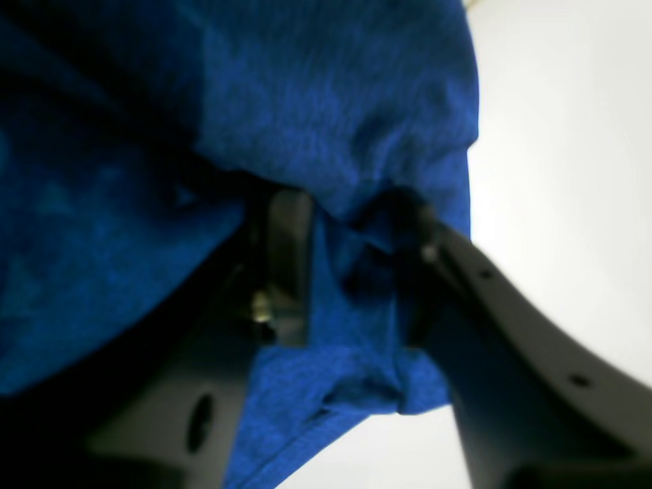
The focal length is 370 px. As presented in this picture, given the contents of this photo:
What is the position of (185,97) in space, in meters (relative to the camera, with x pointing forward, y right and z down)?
(0.087, -0.032, -0.034)

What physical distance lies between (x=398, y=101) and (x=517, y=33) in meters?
0.051

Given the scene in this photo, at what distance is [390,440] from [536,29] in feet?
0.663

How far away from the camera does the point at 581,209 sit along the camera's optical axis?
0.516 ft

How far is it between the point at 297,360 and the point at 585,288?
6.16 inches

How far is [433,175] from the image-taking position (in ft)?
0.358

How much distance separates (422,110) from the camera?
98mm

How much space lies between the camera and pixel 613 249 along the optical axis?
0.179 meters

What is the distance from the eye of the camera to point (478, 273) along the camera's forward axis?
0.264 ft

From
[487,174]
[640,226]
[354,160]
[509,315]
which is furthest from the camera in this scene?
[640,226]

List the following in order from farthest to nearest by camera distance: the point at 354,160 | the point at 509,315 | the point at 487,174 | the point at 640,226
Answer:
the point at 640,226, the point at 487,174, the point at 354,160, the point at 509,315

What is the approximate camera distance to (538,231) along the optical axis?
156 mm

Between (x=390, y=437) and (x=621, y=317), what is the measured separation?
0.157m

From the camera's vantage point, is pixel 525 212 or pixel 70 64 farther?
pixel 525 212

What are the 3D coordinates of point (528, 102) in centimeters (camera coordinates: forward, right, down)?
(12.4, 7.0, -4.9)

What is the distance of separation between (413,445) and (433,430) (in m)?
0.015

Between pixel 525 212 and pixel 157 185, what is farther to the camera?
pixel 525 212

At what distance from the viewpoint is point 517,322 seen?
6.7 cm

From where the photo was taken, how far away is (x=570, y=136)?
0.136m

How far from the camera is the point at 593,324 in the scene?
0.684 ft

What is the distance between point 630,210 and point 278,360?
175 millimetres

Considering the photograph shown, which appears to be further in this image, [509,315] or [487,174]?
[487,174]

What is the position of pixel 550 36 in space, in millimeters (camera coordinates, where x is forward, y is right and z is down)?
(114, 72, -67)
